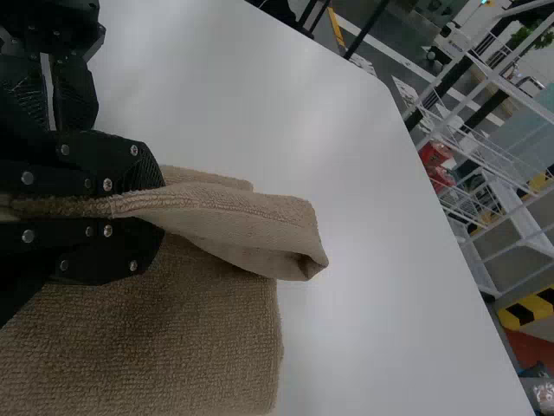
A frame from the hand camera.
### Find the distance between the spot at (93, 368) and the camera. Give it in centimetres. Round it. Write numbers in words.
Twenty centimetres.

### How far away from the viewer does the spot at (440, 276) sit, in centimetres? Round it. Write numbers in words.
Forty-four centimetres.

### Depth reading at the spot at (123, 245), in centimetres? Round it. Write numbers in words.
Fifteen centimetres.

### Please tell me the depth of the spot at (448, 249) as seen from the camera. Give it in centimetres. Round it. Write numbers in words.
Forty-nine centimetres.

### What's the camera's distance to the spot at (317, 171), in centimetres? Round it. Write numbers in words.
Forty-seven centimetres.

